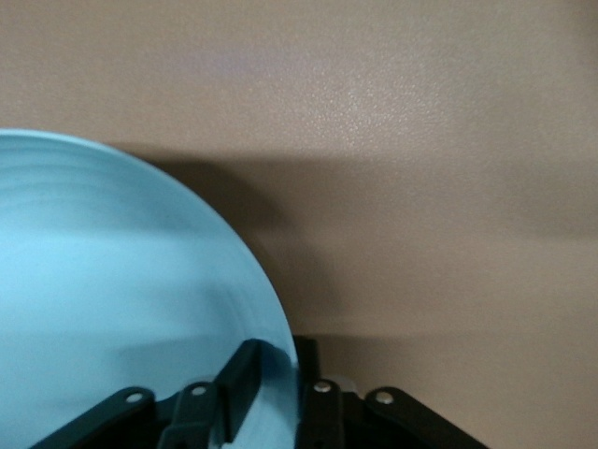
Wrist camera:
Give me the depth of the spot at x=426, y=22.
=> ~5.1 inches
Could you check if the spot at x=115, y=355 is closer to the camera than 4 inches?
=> no
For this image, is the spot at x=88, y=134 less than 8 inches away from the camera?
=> yes
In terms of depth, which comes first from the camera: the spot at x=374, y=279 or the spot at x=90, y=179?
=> the spot at x=90, y=179
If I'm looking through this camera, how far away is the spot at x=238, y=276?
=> ~5.3 inches
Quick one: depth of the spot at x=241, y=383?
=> ~5.1 inches
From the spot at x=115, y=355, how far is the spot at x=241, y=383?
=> ~2.3 inches
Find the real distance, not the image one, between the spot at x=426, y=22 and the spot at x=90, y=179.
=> ~5.2 inches
